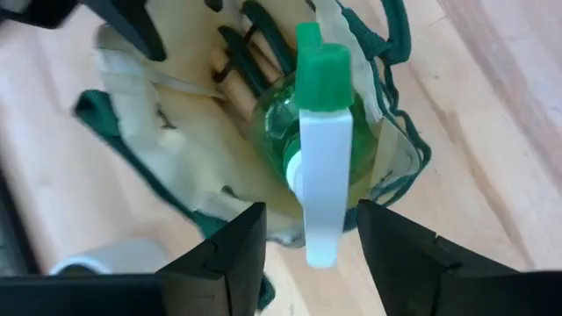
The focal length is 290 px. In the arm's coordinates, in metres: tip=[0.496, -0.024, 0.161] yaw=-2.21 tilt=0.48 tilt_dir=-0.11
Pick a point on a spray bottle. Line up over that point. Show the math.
Spray bottle: at (320, 132)
Where the gripper would land: (338, 191)
Offset right in the image ≈ 0.008 m (as if seen from straight overhead; perspective puts the point's pixel left of the landing spot)
Offset up in the image ≈ 0.027 m
Image right, in the arm's axes = (cos(yaw), sin(yaw)) = (cos(-2.21), sin(-2.21)) = (-0.597, -0.803)
Image up, in the arm's axes = (-sin(yaw), cos(yaw)) = (0.803, -0.597)
Move = offset right * image right + offset up * image up = 0.008 * (-0.597, -0.803) + 0.027 * (0.803, -0.597) = (0.017, -0.023) m
Goal = tip + move = (0.496, -0.024) + (0.017, -0.023) = (0.513, -0.047) m
Distance to move = sqrt(0.017^2 + (-0.023)^2) = 0.029 m
Lined up before moving (within 0.02 m)? 0.029 >= 0.02, so no
